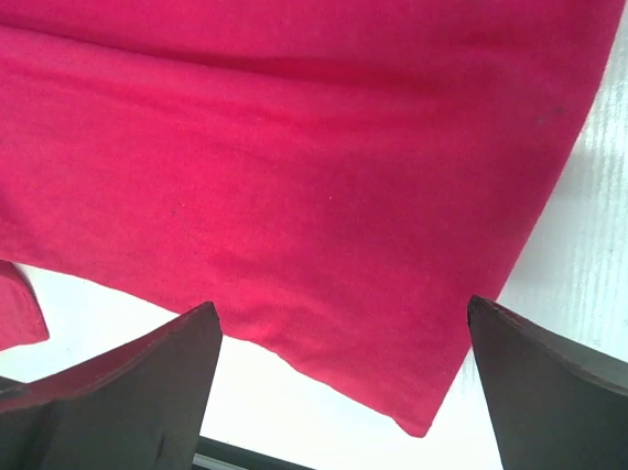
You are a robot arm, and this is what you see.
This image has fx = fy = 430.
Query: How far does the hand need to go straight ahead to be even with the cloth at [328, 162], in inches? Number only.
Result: 3.1
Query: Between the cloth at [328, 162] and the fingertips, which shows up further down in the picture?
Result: the fingertips
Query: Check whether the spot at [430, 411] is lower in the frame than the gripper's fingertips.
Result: yes
